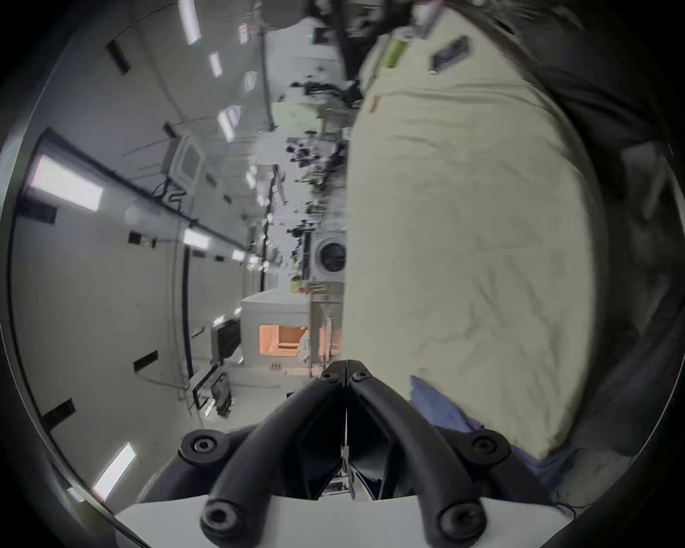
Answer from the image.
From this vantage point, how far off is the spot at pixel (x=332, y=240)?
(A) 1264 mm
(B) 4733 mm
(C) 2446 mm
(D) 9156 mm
C
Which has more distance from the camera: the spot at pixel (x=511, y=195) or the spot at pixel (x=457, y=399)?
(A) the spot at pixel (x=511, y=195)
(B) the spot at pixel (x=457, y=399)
B
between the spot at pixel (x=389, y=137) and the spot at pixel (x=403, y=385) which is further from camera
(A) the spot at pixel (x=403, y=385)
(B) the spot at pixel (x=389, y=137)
B
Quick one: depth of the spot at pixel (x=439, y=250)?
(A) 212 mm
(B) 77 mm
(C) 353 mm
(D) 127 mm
C
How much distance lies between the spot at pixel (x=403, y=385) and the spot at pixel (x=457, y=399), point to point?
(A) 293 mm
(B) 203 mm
B
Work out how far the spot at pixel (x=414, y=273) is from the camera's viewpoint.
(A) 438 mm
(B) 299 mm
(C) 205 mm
A
